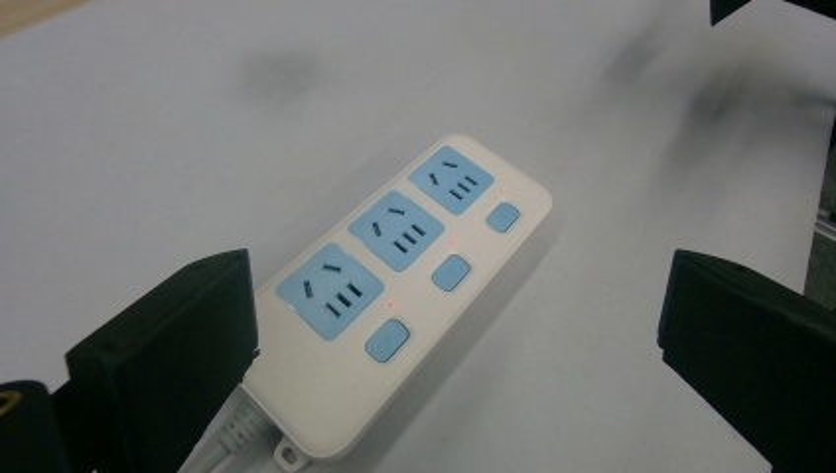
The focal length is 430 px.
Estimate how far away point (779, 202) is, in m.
0.270
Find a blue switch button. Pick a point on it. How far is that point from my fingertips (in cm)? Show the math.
Where the fingertips would meet: pixel (456, 261), depth ~ 11.2 cm
Blue switch button: pixel (391, 337), depth ~ 17.2 cm
Forward = object depth - fingertip depth = 17.2 - 11.2 = 6.0 cm
Right of the fingertips ~ -2.1 cm
Down from the fingertips ~ 3.5 cm
Straight-line distance = sqrt(forward**2 + right**2 + down**2) = sqrt(6.0**2 + (-2.1)**2 + 3.5**2) = 7.3 cm
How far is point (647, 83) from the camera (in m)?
0.321
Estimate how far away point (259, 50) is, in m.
0.300
